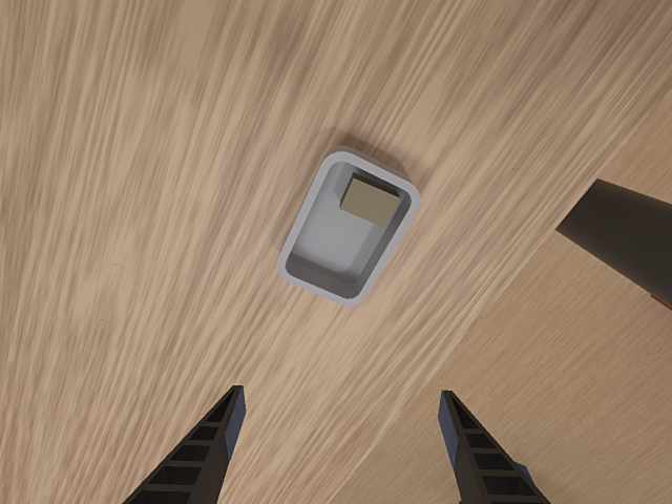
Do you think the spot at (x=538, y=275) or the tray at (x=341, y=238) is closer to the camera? tray at (x=341, y=238)
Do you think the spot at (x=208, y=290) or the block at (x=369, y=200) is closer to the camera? block at (x=369, y=200)
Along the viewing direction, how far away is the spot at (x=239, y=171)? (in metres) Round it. 0.31
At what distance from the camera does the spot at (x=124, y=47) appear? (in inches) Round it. 11
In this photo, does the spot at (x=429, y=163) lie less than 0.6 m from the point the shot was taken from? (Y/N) Y.
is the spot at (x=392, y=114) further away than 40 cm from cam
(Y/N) N.
